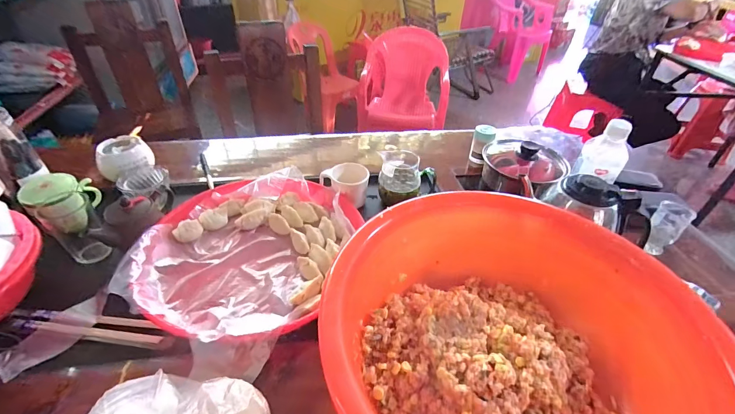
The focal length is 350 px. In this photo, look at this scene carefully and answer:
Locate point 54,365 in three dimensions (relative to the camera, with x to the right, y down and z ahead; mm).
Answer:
(-400, 202, 442)

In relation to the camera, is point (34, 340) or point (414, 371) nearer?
point (414, 371)

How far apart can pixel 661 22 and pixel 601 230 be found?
5.937 ft

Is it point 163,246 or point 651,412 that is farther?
point 163,246

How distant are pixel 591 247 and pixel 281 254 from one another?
47.5 centimetres

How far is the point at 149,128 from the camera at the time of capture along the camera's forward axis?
69.88 inches

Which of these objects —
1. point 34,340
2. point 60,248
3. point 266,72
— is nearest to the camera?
point 34,340

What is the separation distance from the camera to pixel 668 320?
0.385 m

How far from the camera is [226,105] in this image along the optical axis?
4.615 feet

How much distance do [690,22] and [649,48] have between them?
23.8 cm

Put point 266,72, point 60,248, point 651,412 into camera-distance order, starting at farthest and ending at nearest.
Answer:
1. point 266,72
2. point 60,248
3. point 651,412

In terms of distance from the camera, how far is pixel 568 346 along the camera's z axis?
42.9 centimetres

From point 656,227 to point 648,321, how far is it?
0.291 meters

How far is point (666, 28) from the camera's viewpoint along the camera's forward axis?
5.329 feet

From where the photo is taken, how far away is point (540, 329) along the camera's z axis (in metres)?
0.421

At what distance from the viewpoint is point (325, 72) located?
2608 millimetres

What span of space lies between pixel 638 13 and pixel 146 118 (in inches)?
96.54

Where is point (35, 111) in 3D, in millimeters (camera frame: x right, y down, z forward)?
(-1506, -433, 1569)

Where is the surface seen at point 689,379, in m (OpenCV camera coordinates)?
(0.326, 0.175, 0.350)

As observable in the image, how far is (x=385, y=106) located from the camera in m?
2.148

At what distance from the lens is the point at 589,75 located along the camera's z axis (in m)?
2.040

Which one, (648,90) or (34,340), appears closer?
(34,340)

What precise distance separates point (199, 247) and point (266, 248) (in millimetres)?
116
